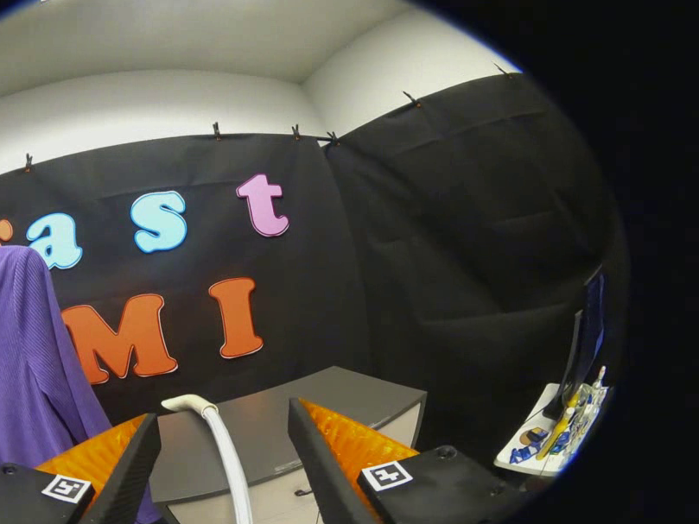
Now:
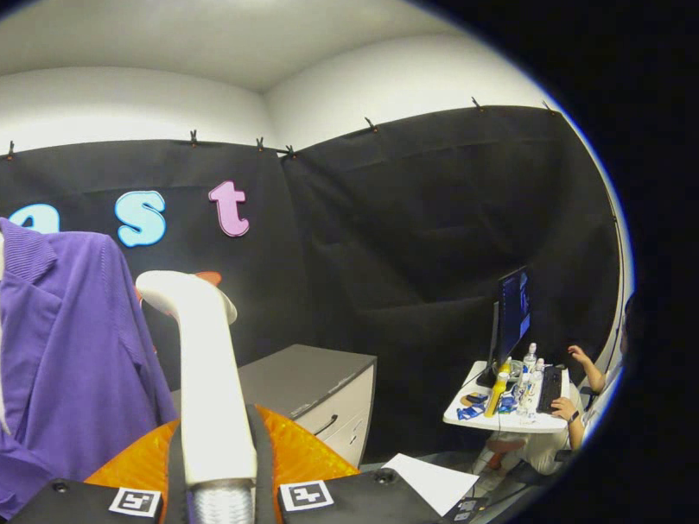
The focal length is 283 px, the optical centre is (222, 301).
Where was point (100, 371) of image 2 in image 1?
[7, 393]
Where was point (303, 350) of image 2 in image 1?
[341, 374]
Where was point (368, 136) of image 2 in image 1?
[412, 113]
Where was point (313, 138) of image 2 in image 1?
[356, 122]
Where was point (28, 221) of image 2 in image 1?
[46, 231]
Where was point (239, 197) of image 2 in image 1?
[275, 191]
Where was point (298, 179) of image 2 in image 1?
[345, 169]
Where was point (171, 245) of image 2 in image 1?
[195, 249]
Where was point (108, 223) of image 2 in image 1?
[124, 228]
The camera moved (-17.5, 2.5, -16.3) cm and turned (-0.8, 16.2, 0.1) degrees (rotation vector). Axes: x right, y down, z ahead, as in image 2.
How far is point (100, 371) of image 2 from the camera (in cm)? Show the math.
Same point in image 1: (7, 393)
Lens distortion: too large to triangulate
Depth by eye: about 34.4 cm
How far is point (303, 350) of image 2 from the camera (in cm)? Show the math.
Same point in image 1: (341, 374)
Lens distortion: too large to triangulate
Depth by eye: about 92.6 cm
